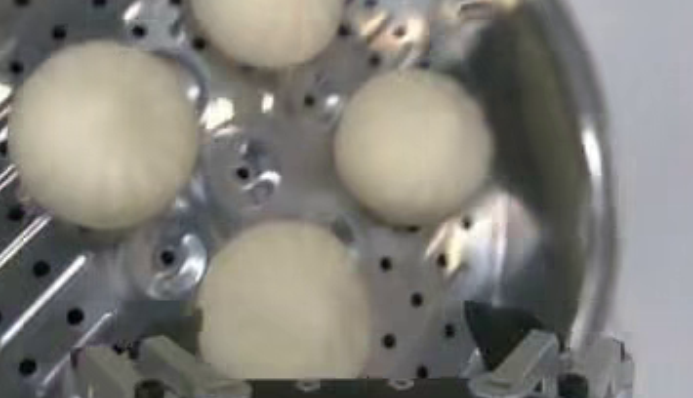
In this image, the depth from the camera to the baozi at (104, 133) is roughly 23 centimetres.
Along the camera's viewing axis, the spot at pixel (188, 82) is 29 centimetres out.
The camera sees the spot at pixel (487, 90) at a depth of 31 centimetres.
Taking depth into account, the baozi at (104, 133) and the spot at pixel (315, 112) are 11 centimetres apart.
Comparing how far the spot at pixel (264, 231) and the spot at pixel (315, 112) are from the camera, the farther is the spot at pixel (315, 112).
